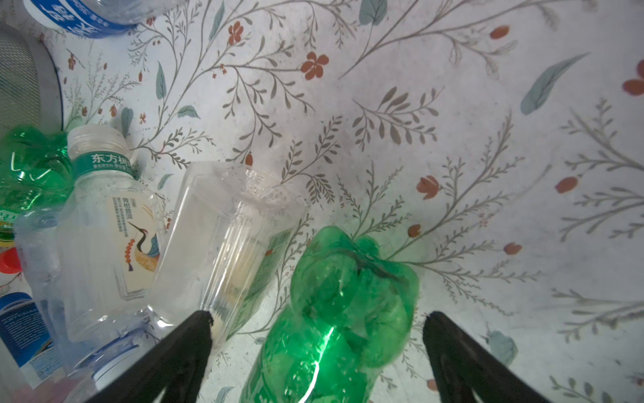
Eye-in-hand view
- Must the end effector translate rightward to align with the bottle at (92, 18)?
- nope
- What's the approach distance from the fingertips to the bottle at (92, 18)?
- 0.168 metres
